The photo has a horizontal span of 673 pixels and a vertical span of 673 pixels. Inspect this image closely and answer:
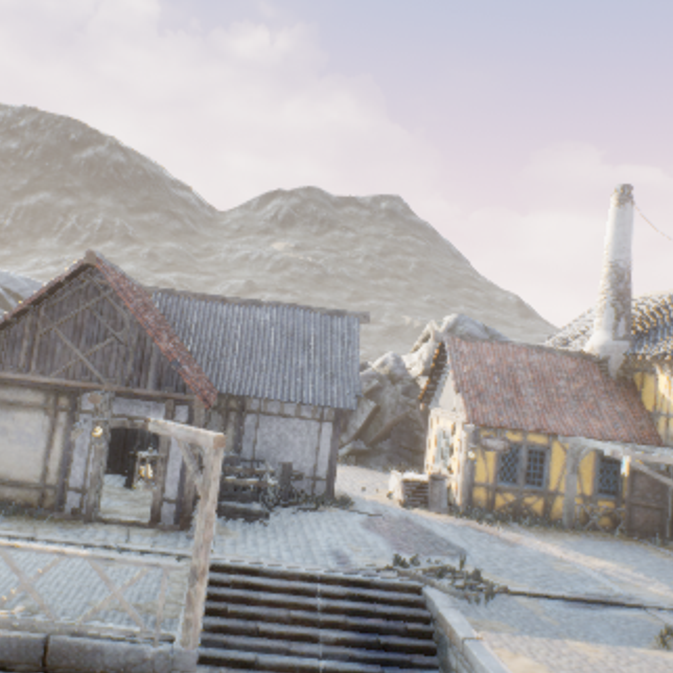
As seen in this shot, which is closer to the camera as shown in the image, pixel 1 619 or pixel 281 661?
pixel 1 619

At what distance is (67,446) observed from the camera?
49.4ft

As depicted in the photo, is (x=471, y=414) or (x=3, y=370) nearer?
(x=3, y=370)

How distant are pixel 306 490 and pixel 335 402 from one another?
9.85 ft

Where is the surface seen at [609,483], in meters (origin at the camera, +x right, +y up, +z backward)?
(8.74, -4.72, -23.05)

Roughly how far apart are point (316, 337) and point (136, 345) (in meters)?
8.10

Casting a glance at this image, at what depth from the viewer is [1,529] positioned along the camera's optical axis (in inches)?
533

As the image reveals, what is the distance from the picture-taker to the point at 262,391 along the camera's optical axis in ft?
66.6

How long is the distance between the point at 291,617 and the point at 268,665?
103cm

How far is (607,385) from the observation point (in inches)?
965

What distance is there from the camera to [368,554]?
15.9 meters

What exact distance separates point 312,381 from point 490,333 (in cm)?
1573

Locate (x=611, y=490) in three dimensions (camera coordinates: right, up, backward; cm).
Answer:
(880, -492, -2305)

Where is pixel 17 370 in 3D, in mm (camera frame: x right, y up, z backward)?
(-7276, -774, -14676)

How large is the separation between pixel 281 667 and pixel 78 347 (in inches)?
311

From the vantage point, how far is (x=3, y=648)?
29.8 ft

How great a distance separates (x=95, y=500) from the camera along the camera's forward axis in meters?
14.9

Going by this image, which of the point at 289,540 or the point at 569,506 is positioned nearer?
the point at 289,540

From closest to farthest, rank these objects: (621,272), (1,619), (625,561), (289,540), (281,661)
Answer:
(1,619) < (281,661) < (289,540) < (625,561) < (621,272)

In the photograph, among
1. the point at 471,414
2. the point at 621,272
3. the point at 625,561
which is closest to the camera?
the point at 625,561

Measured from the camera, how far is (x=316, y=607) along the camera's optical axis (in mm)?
13307

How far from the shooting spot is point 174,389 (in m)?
15.2

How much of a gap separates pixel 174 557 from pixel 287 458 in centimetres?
780
